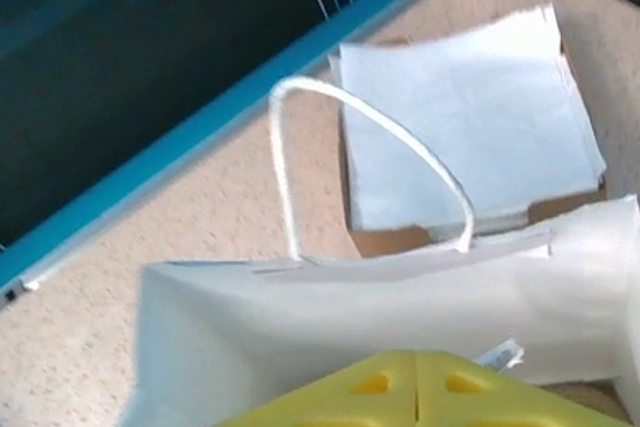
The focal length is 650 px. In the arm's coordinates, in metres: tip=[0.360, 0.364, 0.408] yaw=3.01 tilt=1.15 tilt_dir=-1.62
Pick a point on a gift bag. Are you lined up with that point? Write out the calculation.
Gift bag: at (234, 335)
Spot straight below the gripper: below the image
Error right in the image ≈ -0.132 m
Error up in the image ≈ 0.099 m
Image right, in the arm's axes = (cos(yaw), sin(yaw)) = (cos(3.01), sin(3.01)) = (-0.991, 0.131)
Image up, in the arm's axes = (-sin(yaw), cos(yaw)) = (-0.131, -0.991)
Move = error right × image right + error up × image up = -0.132 × (-0.991, 0.131) + 0.099 × (-0.131, -0.991) = (0.118, -0.115) m
Goal = tip + move = (0.360, 0.364) + (0.118, -0.115) = (0.478, 0.249) m
Distance to move = √(0.118² + (-0.115)²) = 0.165 m
Lined up (within 0.02 m)? 0.165 ≥ 0.02, so no
